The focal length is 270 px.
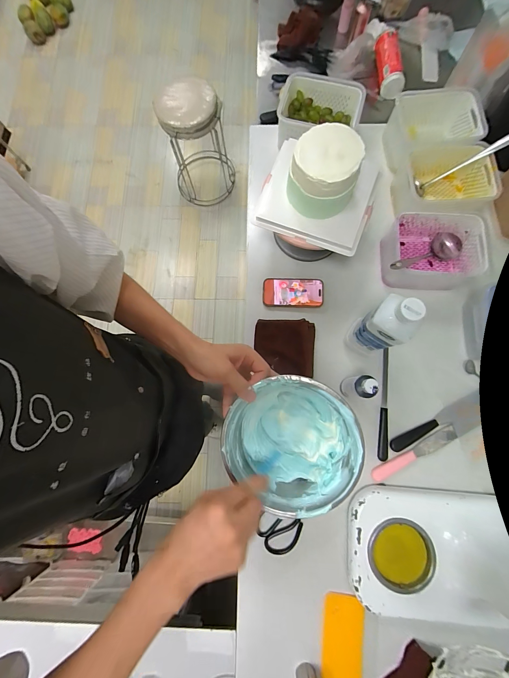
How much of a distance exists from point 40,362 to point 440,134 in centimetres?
104.0

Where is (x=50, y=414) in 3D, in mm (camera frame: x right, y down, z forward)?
(-179, 67, 240)

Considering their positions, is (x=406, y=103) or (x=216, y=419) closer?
(x=406, y=103)

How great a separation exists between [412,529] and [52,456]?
0.646 metres

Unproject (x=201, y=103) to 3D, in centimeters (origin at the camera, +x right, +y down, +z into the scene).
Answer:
(-23.1, -102.4, 118.7)

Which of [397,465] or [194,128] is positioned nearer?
[397,465]

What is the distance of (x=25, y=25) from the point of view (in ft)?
5.635

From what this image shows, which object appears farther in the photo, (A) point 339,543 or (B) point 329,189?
(A) point 339,543

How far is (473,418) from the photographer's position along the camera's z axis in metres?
0.623

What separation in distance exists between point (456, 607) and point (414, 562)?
95mm

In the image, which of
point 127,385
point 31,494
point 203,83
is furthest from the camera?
point 203,83

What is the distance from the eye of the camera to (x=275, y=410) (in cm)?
43.4

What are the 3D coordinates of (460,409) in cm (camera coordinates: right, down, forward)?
(47.1, 16.2, 62.3)

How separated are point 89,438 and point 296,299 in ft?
1.713

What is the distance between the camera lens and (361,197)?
576 mm

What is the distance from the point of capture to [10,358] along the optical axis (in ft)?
0.704

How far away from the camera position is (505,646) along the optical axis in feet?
1.496

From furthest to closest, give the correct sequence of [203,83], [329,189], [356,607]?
[203,83] → [356,607] → [329,189]

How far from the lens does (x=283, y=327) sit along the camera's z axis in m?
0.668

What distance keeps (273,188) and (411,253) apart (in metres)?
0.389

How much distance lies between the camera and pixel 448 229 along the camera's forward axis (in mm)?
659

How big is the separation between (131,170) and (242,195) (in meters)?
0.714

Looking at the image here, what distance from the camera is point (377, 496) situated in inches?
22.34
